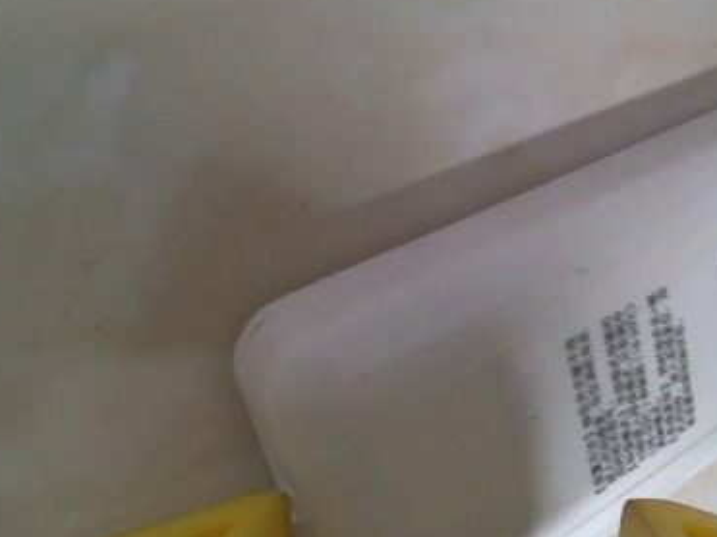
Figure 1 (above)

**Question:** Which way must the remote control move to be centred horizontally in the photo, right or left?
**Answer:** Left.

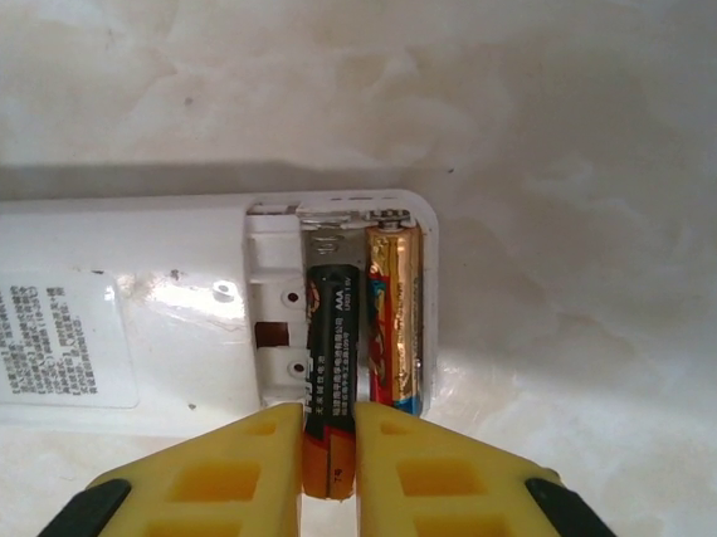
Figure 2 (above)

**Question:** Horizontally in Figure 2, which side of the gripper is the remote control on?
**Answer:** Left.

